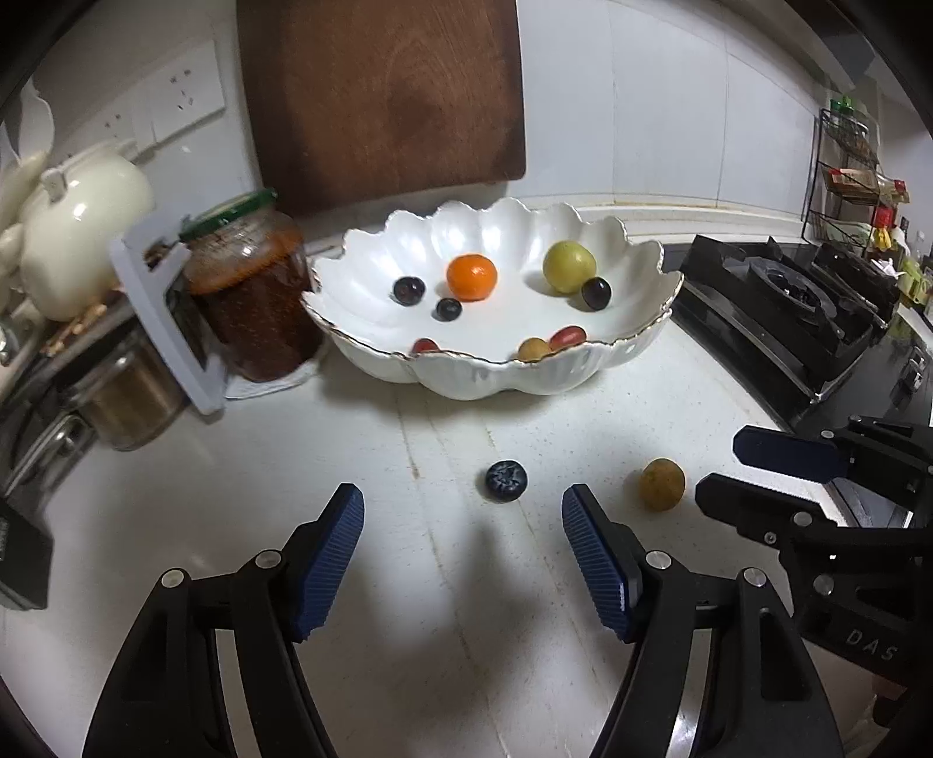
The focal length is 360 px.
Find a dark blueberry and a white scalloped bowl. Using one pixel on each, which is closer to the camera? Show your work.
Dark blueberry: at (507, 480), depth ≈ 17.7 cm
White scalloped bowl: at (351, 304), depth ≈ 27.5 cm
Comparison: 17.7 < 27.5
Answer: dark blueberry
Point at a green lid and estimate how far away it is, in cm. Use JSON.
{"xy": [234, 209], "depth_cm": 17.9}
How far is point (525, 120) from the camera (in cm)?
28.3
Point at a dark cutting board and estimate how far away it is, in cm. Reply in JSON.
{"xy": [371, 98], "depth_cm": 23.6}
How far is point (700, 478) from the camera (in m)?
0.175
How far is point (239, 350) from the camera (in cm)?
24.1
